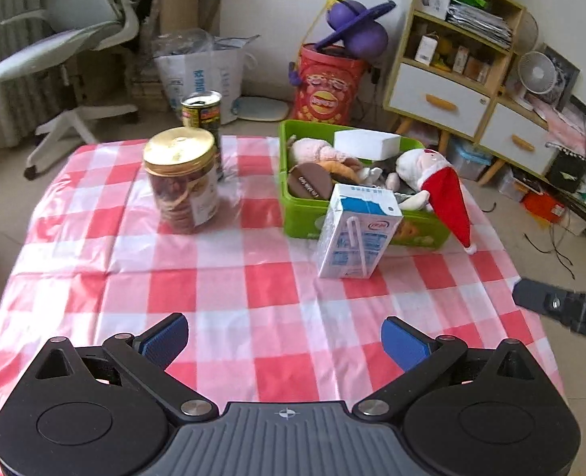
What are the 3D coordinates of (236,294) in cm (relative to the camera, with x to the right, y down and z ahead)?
(-6.0, 6.1, 31.4)

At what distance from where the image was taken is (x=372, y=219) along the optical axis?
0.905ft

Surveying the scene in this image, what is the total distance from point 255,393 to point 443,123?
3.647ft

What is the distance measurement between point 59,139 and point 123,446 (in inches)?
58.58

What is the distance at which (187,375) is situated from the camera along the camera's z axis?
0.810ft

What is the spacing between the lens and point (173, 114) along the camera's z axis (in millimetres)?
1192

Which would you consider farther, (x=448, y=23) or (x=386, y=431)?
(x=448, y=23)

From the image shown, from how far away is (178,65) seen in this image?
3.025 feet

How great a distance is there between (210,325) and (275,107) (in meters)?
1.220

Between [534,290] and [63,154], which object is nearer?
[534,290]

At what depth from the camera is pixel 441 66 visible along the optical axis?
0.864m

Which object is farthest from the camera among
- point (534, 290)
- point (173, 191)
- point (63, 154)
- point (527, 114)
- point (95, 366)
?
point (63, 154)

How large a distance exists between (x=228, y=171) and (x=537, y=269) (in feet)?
3.720

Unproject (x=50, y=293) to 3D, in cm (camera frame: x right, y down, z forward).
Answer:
(-29.7, 6.5, 27.5)

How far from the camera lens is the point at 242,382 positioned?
0.251 meters

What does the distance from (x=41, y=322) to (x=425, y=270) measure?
48.5 cm

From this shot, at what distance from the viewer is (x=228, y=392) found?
24.2cm

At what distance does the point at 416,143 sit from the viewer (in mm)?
482

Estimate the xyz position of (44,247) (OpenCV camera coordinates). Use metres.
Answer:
(-0.350, 0.009, 0.316)

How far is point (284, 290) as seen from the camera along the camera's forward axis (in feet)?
1.066

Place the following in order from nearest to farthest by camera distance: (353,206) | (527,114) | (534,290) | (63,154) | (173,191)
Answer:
(534,290), (353,206), (173,191), (527,114), (63,154)

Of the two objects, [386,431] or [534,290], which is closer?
[386,431]

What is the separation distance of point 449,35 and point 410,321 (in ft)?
3.744
